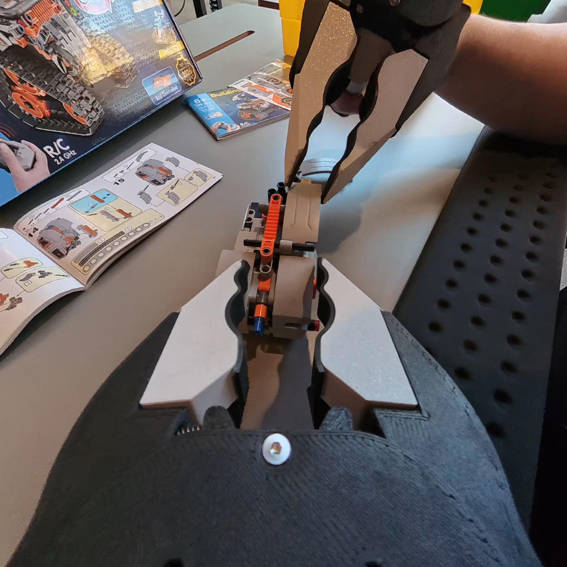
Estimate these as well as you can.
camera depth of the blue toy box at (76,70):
25 cm
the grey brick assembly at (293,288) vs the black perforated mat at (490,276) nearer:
The grey brick assembly
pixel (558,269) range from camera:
19 cm
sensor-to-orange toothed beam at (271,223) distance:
16 cm
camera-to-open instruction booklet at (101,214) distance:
25 cm
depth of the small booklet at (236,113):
35 cm
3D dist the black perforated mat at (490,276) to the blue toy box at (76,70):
45 cm
